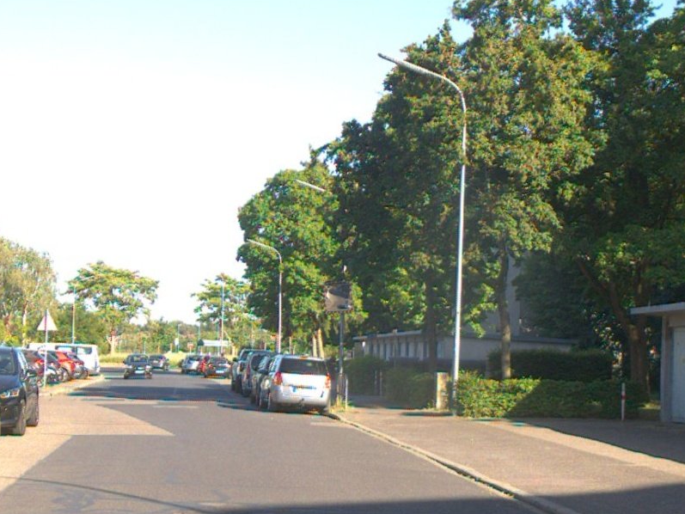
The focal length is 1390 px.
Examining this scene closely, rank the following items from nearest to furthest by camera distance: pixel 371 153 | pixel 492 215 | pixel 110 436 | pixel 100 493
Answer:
pixel 100 493, pixel 110 436, pixel 492 215, pixel 371 153

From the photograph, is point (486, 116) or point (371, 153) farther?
point (371, 153)

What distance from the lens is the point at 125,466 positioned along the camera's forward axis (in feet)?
62.2

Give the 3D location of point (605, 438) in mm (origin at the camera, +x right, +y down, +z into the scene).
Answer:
(5234, 3472, 27919)

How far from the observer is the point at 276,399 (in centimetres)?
3866

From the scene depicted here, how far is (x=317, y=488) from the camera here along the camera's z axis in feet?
54.7

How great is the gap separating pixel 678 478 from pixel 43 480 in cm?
878

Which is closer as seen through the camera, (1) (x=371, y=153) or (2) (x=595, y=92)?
(2) (x=595, y=92)

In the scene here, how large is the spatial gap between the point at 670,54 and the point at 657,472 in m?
20.1

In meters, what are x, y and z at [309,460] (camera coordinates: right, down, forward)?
(-0.50, 2.99, 21.33)

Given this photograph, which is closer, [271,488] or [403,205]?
[271,488]

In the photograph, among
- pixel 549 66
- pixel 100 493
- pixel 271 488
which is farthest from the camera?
pixel 549 66

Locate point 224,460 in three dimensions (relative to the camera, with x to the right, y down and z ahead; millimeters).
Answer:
(-1734, 2855, 20266)

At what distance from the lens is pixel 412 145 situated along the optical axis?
1484 inches

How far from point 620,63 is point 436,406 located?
10971 mm

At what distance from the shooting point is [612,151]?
3810cm

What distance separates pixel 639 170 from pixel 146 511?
2846cm

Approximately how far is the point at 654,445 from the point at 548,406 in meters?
9.98

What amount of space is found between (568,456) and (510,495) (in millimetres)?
6344

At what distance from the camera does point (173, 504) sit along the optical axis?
47.9 feet

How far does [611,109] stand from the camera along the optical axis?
134ft

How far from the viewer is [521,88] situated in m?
38.0

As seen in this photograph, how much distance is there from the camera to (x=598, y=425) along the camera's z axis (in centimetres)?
3294
